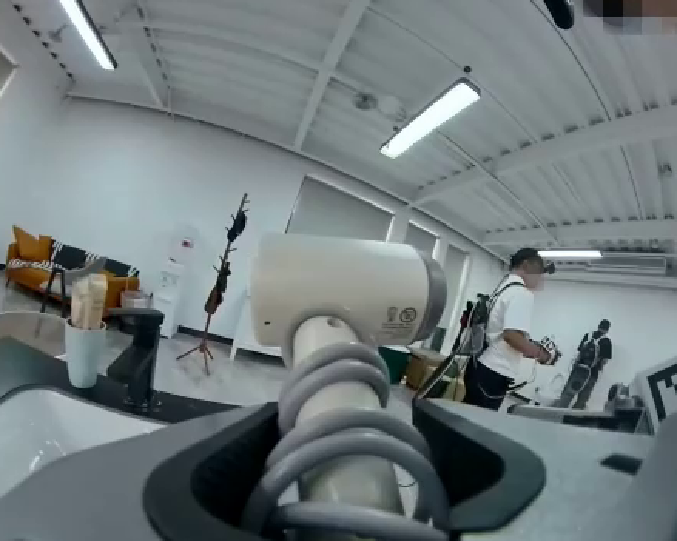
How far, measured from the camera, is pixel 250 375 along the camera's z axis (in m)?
2.17

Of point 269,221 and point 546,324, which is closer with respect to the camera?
point 269,221

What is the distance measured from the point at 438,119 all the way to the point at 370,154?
59.13 inches

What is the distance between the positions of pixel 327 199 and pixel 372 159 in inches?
34.13

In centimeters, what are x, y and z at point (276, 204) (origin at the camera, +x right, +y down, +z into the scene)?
(-84.5, -91.7, 312.3)

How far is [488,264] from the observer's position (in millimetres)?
4592

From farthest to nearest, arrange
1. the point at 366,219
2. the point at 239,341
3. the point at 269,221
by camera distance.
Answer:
1. the point at 366,219
2. the point at 269,221
3. the point at 239,341

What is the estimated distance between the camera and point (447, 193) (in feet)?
9.69

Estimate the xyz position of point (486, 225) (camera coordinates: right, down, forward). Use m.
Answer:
(2.756, -0.886, 3.887)

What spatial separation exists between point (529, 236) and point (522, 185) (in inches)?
53.87

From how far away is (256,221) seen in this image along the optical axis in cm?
302.5

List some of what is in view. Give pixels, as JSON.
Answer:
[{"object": "grey cord", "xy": [350, 432]}]

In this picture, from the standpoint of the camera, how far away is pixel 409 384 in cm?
303.4

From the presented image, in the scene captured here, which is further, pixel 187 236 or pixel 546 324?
pixel 546 324

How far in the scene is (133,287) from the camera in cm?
228.7

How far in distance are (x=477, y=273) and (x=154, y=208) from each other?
18.545 feet

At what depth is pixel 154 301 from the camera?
2.24 m

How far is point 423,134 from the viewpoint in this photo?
6.020 feet
